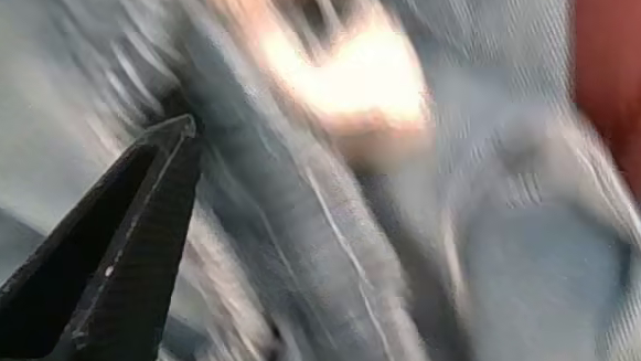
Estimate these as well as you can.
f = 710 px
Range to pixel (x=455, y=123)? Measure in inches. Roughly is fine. 7 inches.
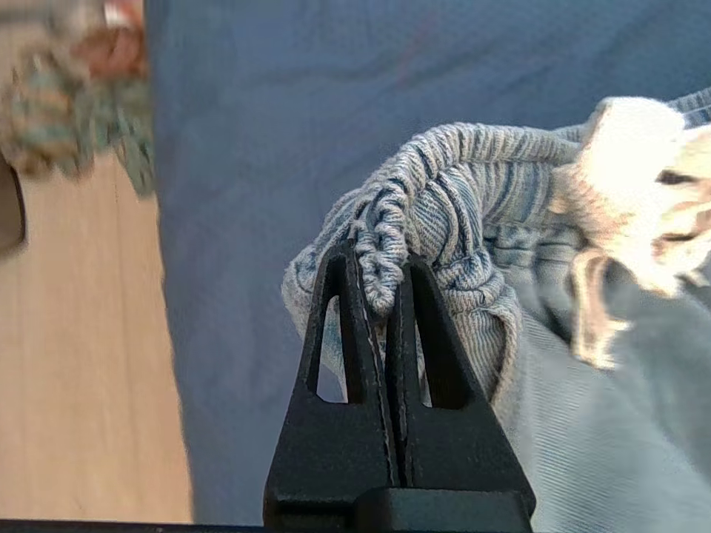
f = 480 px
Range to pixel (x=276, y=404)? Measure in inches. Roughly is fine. 11 inches.
